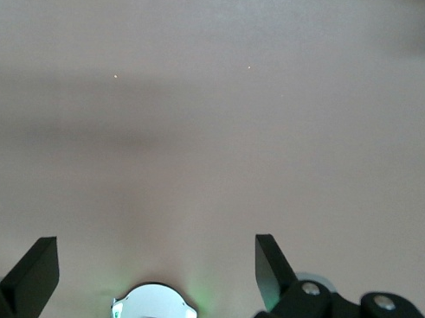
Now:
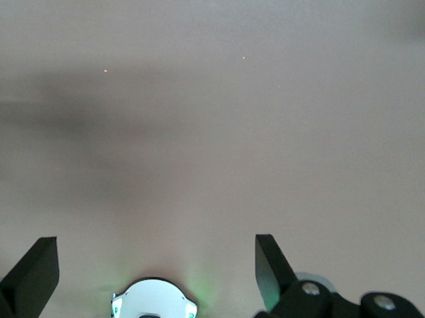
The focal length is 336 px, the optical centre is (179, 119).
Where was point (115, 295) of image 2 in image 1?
[115, 300]
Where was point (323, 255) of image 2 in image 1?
[322, 263]
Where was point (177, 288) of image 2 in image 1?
[177, 293]
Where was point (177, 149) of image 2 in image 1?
[182, 155]
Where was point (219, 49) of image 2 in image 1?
[226, 59]
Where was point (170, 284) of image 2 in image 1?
[170, 289]
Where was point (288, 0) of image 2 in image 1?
[293, 14]
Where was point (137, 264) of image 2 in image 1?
[138, 269]
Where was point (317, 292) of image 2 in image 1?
on the gripper
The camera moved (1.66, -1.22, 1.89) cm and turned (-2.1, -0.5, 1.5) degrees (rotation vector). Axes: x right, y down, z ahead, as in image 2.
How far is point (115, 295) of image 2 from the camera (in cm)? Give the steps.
Match in image 1: (115, 300)
Lens distortion: small
Without the rotation = (115, 300) rotated by (2.1, 0.5, -1.5) degrees = (124, 286)
Parallax in x = 124 - 115 = 9 px, too small to triangulate
Depth ~ 75.9 cm
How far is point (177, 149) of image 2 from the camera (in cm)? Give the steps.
Match in image 1: (182, 155)
Lens distortion: small
Without the rotation = (182, 155) rotated by (2.1, 0.5, -1.5) degrees = (186, 142)
Parallax in x = 186 - 177 = 9 px, too small to triangulate
Depth ~ 64.5 cm
